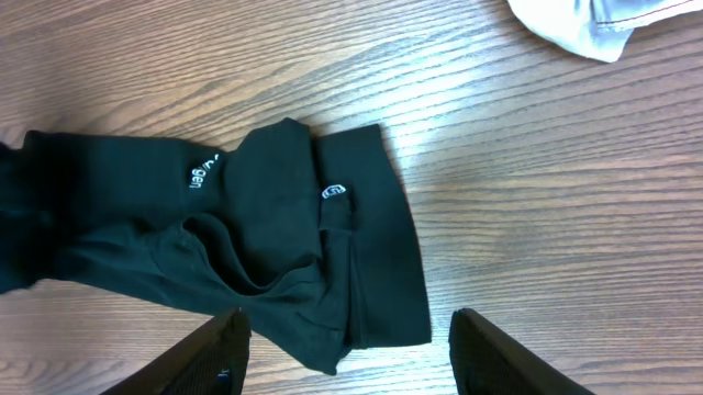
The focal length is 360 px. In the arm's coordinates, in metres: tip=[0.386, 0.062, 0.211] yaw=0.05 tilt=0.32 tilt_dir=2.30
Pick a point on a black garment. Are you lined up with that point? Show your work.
Black garment: at (181, 224)
Where the gripper would land: (400, 195)
Offset right in the picture ≈ -0.176 m
Offset up in the picture ≈ -0.025 m
Picture right, in the arm's axes = (cos(yaw), sin(yaw)) = (cos(0.05), sin(0.05)) = (0.999, 0.050)
Picture up, in the arm's axes = (-sin(yaw), cos(yaw)) = (-0.050, 0.999)
Move = offset right × picture right + offset up × picture up = -0.176 × (0.999, 0.050) + (-0.025) × (-0.050, 0.999) = (-0.175, -0.034) m
Target = tip + move = (0.386, 0.062) + (-0.175, -0.034) = (0.211, 0.028) m
Length of the move = √((-0.175)² + (-0.034)²) = 0.178 m
Lined up (within 0.02 m)? 0.178 ≥ 0.02, so no
